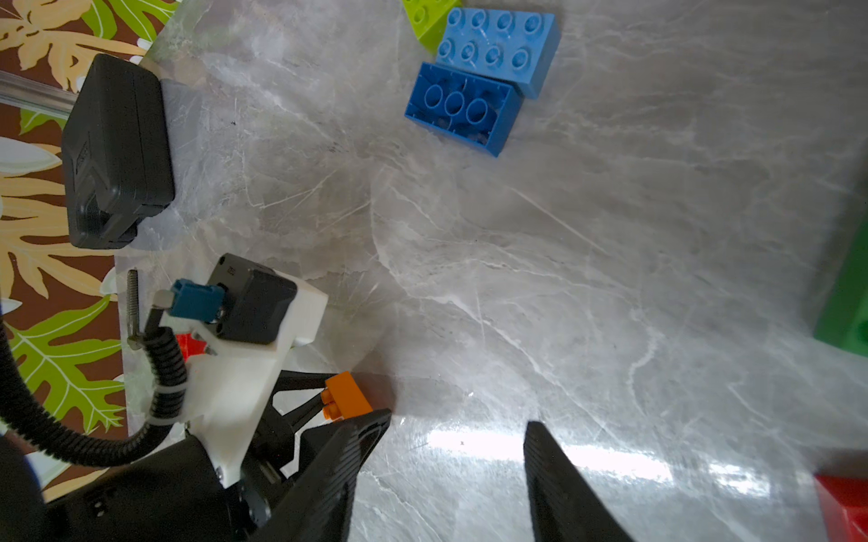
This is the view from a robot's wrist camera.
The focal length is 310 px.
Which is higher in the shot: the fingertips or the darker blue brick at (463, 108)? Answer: In the shot, the darker blue brick at (463, 108) appears higher than the fingertips.
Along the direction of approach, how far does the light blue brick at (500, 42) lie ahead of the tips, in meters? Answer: About 0.138 m.
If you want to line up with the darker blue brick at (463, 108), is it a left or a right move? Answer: The darker blue brick at (463, 108)? right.
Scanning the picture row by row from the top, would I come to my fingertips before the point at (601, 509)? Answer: Yes.
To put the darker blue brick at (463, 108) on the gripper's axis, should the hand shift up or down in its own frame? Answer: Move the gripper up.
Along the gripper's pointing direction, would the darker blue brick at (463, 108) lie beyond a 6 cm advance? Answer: Yes.
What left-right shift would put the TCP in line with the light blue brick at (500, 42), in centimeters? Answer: Roughly 3.6 cm right.
